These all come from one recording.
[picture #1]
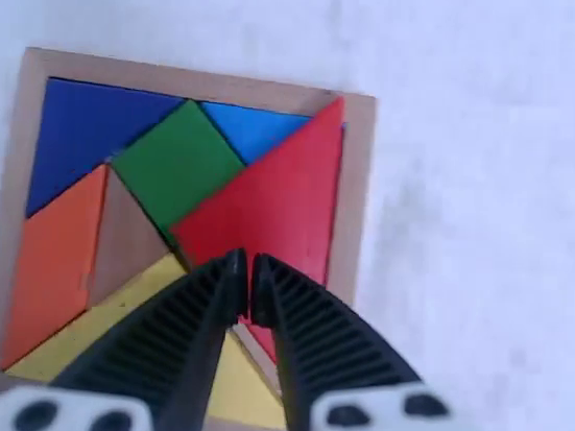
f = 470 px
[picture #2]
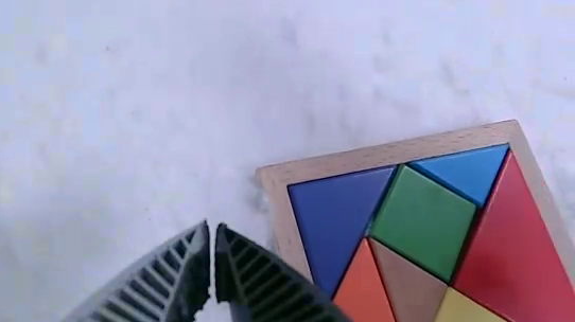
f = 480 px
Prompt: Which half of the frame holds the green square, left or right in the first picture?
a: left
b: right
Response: a

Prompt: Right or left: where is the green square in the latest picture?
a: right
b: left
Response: a

